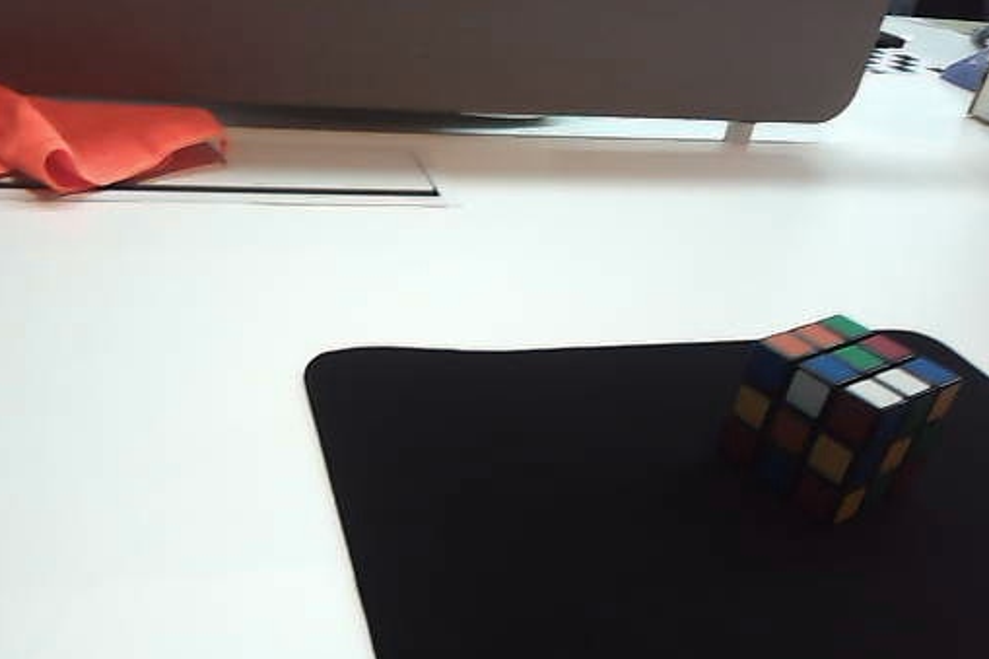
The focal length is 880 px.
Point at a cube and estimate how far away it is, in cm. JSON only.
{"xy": [836, 418], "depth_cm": 33.8}
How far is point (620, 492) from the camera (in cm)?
35.9
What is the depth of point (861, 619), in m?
0.313
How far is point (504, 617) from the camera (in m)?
0.297
